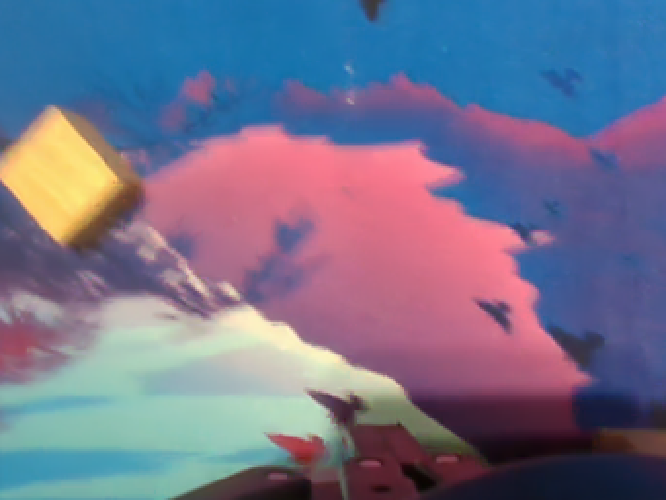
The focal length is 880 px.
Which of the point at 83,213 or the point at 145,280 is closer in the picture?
the point at 83,213

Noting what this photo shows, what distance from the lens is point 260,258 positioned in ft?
0.975

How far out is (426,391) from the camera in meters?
0.297

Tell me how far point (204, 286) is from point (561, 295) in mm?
116

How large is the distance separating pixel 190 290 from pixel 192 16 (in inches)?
3.66

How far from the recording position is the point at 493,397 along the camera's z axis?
0.973 feet

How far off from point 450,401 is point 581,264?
0.199ft

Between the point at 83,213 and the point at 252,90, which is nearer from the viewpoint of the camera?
the point at 83,213

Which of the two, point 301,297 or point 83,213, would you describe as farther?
point 301,297

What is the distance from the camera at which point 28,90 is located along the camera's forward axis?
0.978ft

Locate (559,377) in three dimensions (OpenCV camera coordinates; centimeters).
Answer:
(7.2, 4.1, 29.5)

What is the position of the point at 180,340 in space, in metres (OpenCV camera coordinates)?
(-0.052, 0.031, 0.299)

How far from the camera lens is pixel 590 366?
295 millimetres

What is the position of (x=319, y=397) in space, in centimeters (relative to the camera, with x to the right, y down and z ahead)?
(-0.5, 5.0, 29.8)

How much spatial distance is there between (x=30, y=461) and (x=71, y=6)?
0.160 m

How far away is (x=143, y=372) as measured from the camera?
0.985 feet

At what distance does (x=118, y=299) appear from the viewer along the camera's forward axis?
300 millimetres

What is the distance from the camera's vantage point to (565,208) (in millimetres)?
293

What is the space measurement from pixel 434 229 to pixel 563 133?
50 mm

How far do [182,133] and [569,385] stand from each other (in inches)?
5.94

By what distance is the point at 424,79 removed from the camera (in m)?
0.293
